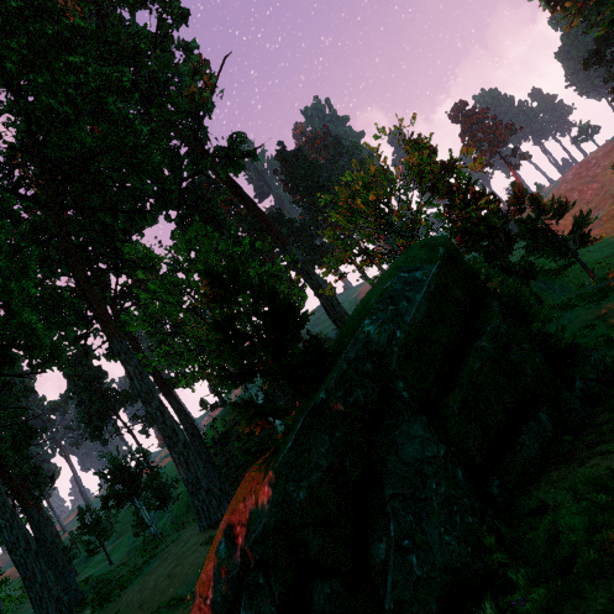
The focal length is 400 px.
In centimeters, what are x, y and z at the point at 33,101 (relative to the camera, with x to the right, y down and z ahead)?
(-1881, -1407, 2867)

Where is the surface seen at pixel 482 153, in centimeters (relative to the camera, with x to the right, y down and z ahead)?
(3135, -2718, 7113)

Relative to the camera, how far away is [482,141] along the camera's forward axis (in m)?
69.8

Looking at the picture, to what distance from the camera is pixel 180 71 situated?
36.4 m

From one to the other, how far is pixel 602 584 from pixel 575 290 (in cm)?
1613

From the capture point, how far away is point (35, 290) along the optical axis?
18.6m

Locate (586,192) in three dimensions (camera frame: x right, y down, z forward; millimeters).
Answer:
(43387, -17734, 61117)

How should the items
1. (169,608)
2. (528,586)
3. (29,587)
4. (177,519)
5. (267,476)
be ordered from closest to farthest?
(528,586) < (267,476) < (169,608) < (29,587) < (177,519)

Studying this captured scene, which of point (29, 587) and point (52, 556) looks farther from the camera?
point (52, 556)

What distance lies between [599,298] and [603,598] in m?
11.4

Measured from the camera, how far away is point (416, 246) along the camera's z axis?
897 centimetres

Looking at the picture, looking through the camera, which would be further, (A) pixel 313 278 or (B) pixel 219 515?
(A) pixel 313 278

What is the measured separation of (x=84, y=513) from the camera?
37.5 metres

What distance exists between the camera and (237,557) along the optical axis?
6.58 meters

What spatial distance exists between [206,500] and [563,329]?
16.7 m

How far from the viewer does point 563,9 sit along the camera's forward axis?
45454 millimetres

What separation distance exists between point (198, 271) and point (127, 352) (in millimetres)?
14220

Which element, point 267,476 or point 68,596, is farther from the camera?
point 68,596

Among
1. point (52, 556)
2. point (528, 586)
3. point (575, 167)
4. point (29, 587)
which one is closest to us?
point (528, 586)

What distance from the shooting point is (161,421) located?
63.6ft

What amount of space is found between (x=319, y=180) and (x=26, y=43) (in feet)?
127

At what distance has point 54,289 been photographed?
991 inches

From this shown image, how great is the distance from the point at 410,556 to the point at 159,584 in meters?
12.5
